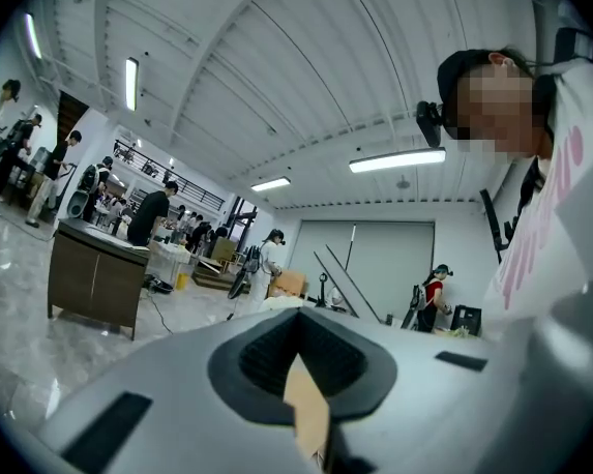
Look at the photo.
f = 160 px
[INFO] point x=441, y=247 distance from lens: 201 centimeters
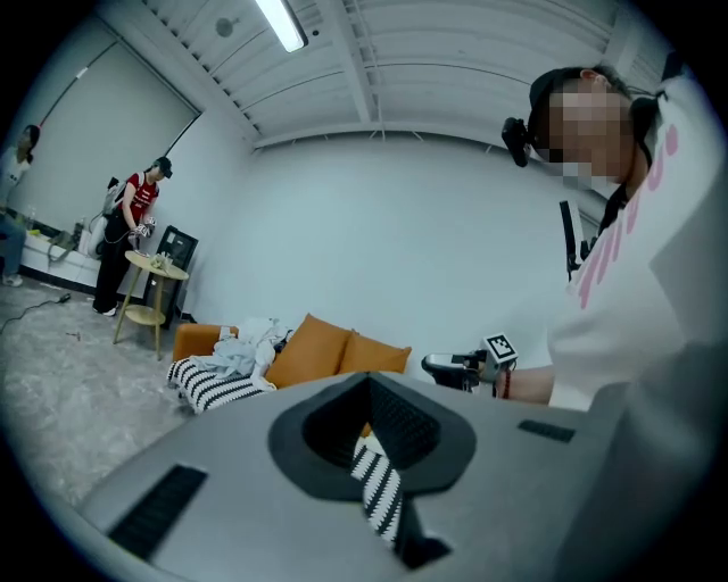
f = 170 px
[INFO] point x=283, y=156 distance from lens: 168 centimeters
